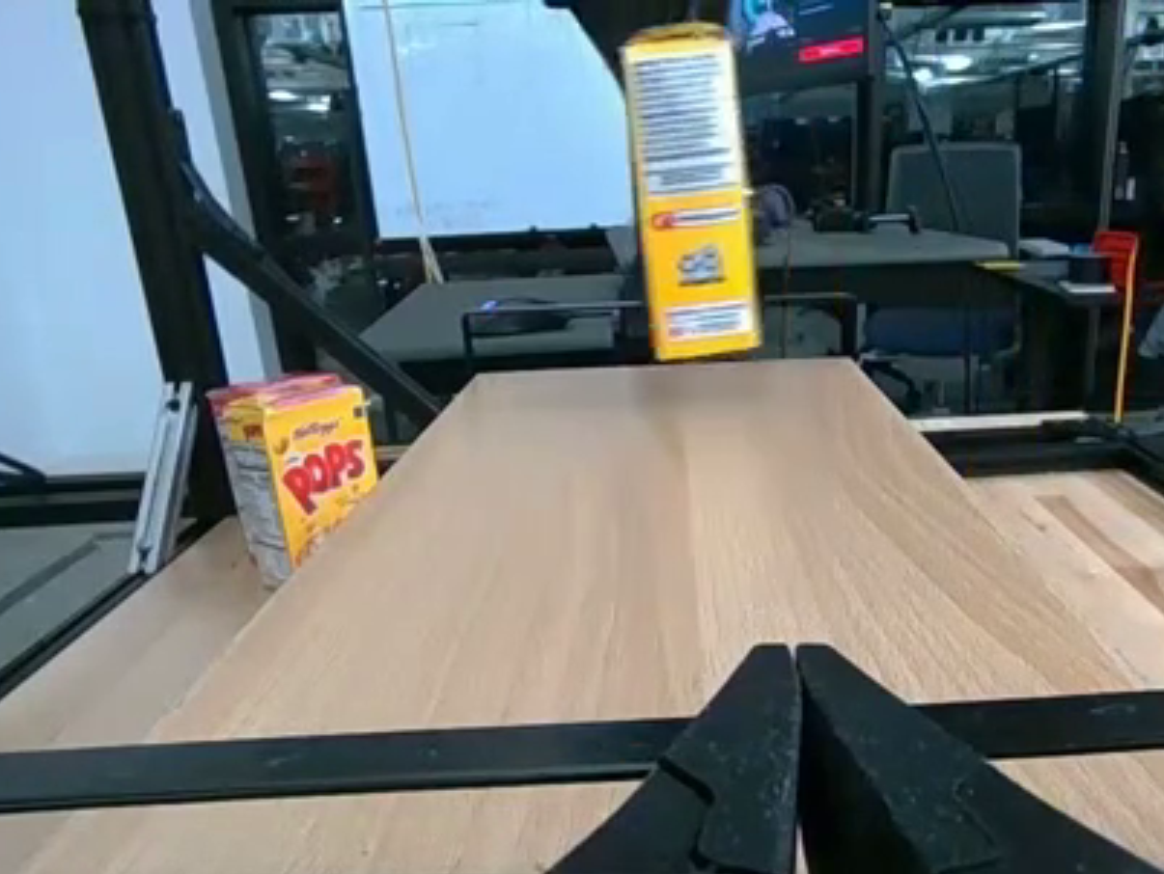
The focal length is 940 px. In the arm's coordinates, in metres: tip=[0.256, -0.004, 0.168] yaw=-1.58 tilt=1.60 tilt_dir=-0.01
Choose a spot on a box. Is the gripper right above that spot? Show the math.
Box: pixel (690, 186)
Spot straight below the gripper: below the picture
Offset right in the picture ≈ -0.015 m
Offset up in the picture ≈ 0.294 m
Picture right, in the arm's axes = (cos(yaw), sin(yaw)) = (cos(-1.58), sin(-1.58)) = (-0.009, -1.000)
Picture up, in the arm's axes = (-sin(yaw), cos(yaw)) = (1.000, -0.009)
Move = offset right · picture right + offset up · picture up = -0.015 · (-0.009, -1.000) + 0.294 · (1.000, -0.009) = (0.294, 0.012) m
Target = tip + move = (0.256, -0.004) + (0.294, 0.012) = (0.550, 0.008) m
Distance to move = √(0.294² + 0.012²) = 0.294 m
Lined up (within 0.02 m)? 0.294 ≥ 0.02, so no
